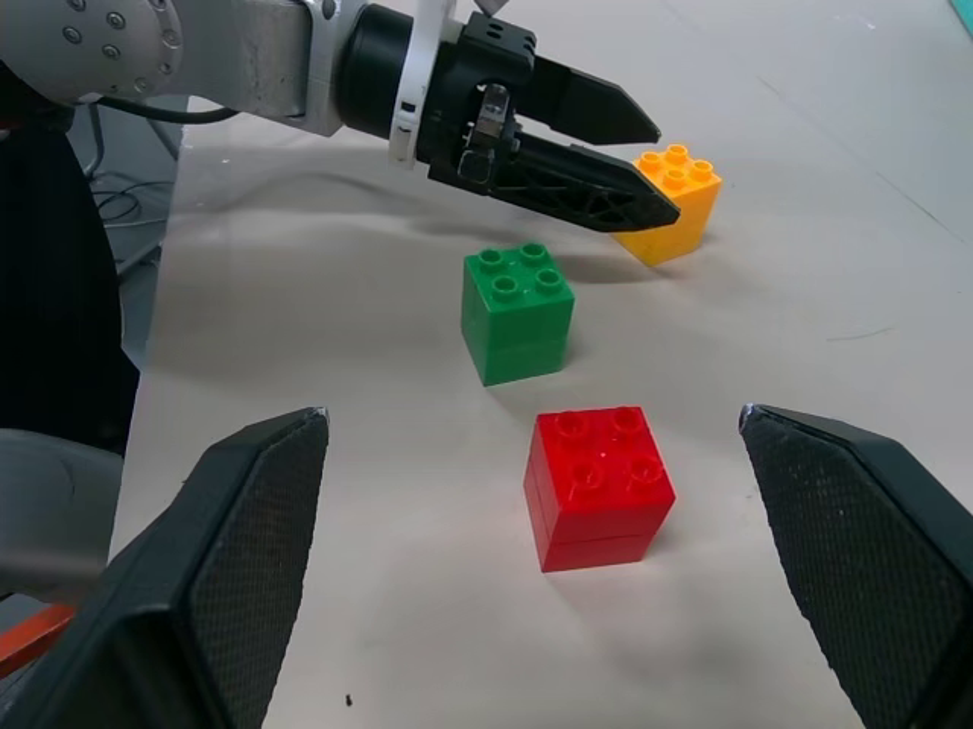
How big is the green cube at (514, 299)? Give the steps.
Actual size ≈ 4.6 cm
Opposite edges: (505, 251), (530, 375)
Size in the image = √((530 - 505)² + (375 - 251)²) = 126 px
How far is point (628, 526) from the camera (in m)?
0.157
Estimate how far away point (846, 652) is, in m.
0.075
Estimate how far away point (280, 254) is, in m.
0.261
